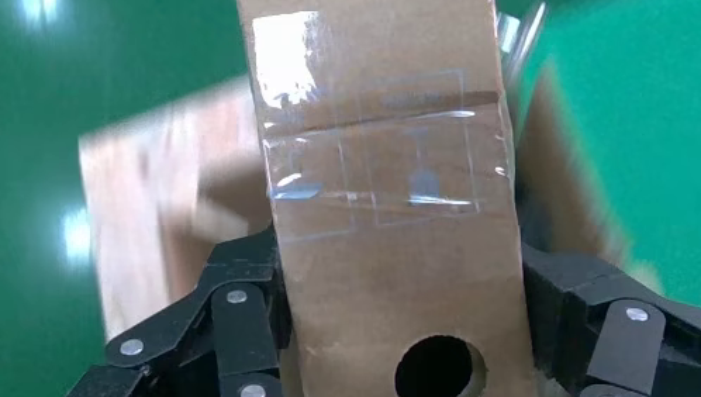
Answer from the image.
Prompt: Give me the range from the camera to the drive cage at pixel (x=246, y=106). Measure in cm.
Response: No drive cage in view, so I can't say.

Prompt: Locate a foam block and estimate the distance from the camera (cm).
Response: I can't answer that: there isn't a foam block in the photo.

Prompt: What's the distance to the spot at (x=377, y=120) from the camera position in cm?
Response: 13.7 cm

